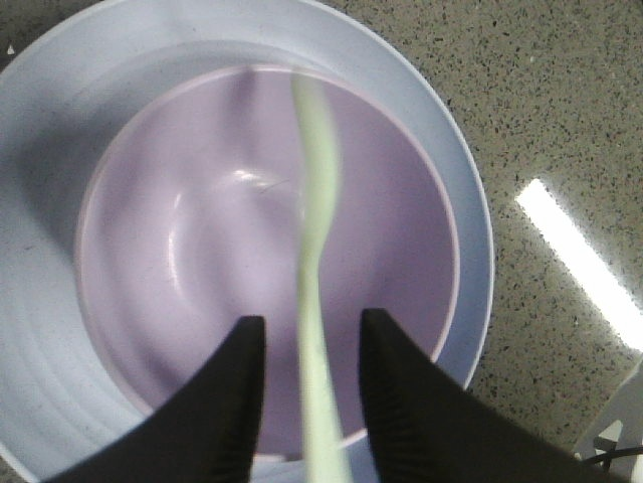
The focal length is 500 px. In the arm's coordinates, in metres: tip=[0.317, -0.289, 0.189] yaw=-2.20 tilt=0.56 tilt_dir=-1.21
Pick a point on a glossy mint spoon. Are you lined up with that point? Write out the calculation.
Glossy mint spoon: at (325, 455)
Spot straight below the gripper: (230, 309)
Offset right in the image: about 0.019 m
Offset up in the image: about -0.041 m
Image right, in the arm's axes = (cos(yaw), sin(yaw)) = (cos(-2.20), sin(-2.20)) = (-0.589, -0.808)
Image up, in the arm's axes = (-sin(yaw), cos(yaw)) = (0.808, -0.589)
Move = offset right * image right + offset up * image up = 0.019 * (-0.589, -0.808) + (-0.041) * (0.808, -0.589) = (-0.044, 0.009) m
Goal = tip + move = (0.317, -0.289) + (-0.044, 0.009) = (0.273, -0.280) m
Length of the move = sqrt((-0.044)^2 + 0.009^2) = 0.045 m
Lined up (within 0.02 m)? 0.045 >= 0.02, so no
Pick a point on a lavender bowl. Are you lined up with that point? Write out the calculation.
Lavender bowl: at (188, 235)
Spot straight below the gripper: (230, 309)
Offset right in the image: about -0.018 m
Offset up in the image: about 0.030 m
Image right, in the arm's axes = (cos(yaw), sin(yaw)) = (cos(-2.20), sin(-2.20)) = (-0.589, -0.808)
Image up, in the arm's axes = (-sin(yaw), cos(yaw)) = (0.808, -0.589)
Move = offset right * image right + offset up * image up = -0.018 * (-0.589, -0.808) + 0.030 * (0.808, -0.589) = (0.035, -0.003) m
Goal = tip + move = (0.317, -0.289) + (0.035, -0.003) = (0.352, -0.292) m
Length of the move = sqrt(0.035^2 + (-0.003)^2) = 0.035 m
Lined up (within 0.02 m)? 0.035 >= 0.02, so no
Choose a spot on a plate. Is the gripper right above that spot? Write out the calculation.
Plate: at (72, 90)
Spot straight below the gripper: (230, 309)
Offset right in the image: about -0.064 m
Offset up in the image: about 0.085 m
Image right, in the arm's axes = (cos(yaw), sin(yaw)) = (cos(-2.20), sin(-2.20)) = (-0.589, -0.808)
Image up, in the arm's axes = (-sin(yaw), cos(yaw)) = (0.808, -0.589)
Move = offset right * image right + offset up * image up = -0.064 * (-0.589, -0.808) + 0.085 * (0.808, -0.589) = (0.106, 0.002) m
Goal = tip + move = (0.317, -0.289) + (0.106, 0.002) = (0.423, -0.287) m
Length of the move = sqrt(0.106^2 + 0.002^2) = 0.106 m
Lined up (within 0.02 m)? 0.106 >= 0.02, so no
